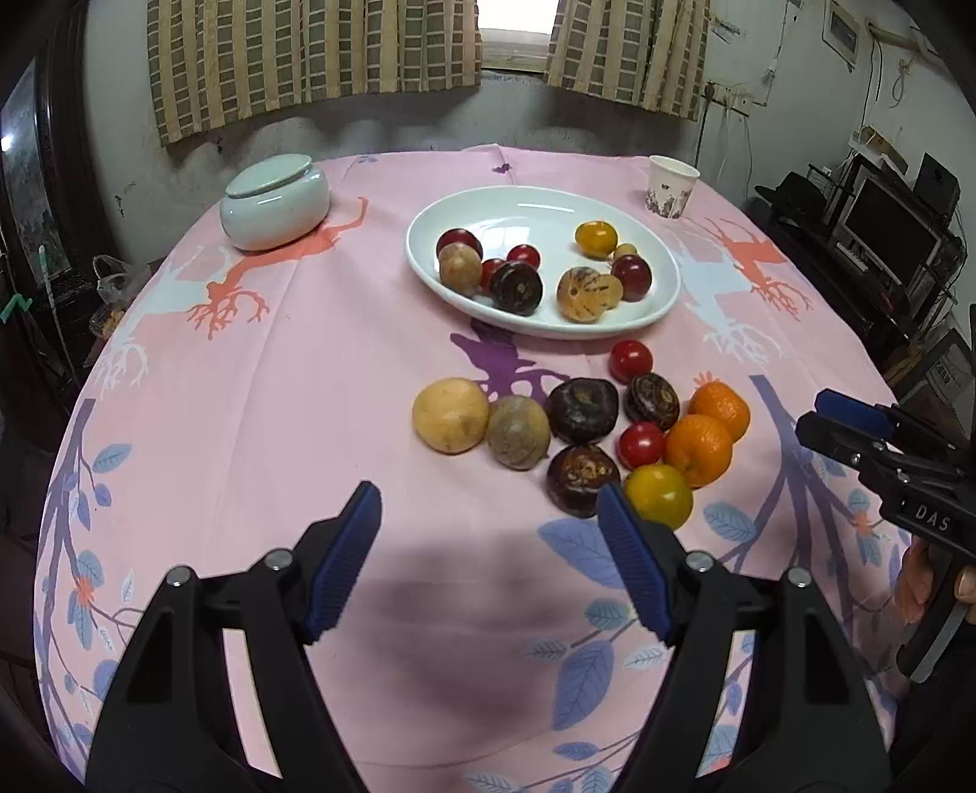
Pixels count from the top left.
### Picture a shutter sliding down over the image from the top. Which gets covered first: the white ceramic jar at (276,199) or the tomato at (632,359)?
The white ceramic jar.

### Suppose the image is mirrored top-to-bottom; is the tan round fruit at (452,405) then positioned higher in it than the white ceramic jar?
Yes.

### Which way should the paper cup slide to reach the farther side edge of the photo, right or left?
Left.

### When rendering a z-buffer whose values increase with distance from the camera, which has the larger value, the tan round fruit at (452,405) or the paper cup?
The paper cup.

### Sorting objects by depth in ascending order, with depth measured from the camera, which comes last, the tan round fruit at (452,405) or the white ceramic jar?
The white ceramic jar.

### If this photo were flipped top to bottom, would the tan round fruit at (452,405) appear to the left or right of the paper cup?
Left.

